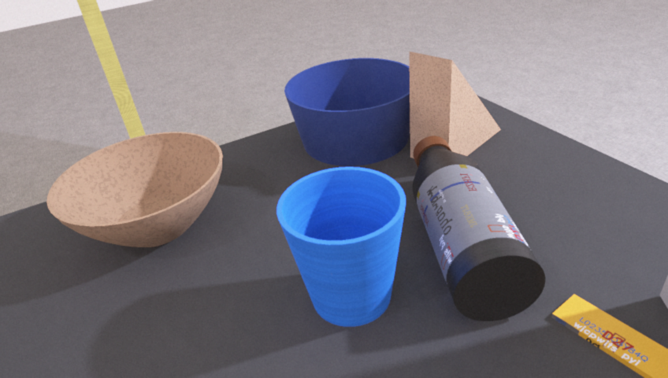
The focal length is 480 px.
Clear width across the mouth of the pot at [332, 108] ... 0.121 m
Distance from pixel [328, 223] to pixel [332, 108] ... 0.234 m
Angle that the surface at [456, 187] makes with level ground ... 13°
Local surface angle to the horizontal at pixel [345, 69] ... 81°
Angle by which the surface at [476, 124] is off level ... 90°
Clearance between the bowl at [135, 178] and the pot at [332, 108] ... 0.078 m
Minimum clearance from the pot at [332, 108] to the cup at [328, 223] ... 0.113 m
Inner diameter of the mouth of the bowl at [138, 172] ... 0.125 m
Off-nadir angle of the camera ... 56°
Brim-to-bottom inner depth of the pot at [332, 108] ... 0.057 m
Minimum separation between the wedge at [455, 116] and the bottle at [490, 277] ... 0.008 m
